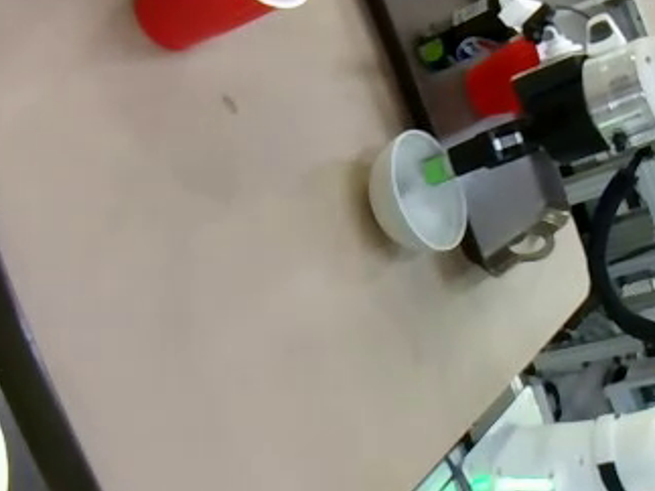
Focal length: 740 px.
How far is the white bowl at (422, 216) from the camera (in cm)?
72.7
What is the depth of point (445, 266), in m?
0.848
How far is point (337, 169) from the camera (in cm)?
70.8
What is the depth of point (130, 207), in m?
0.492
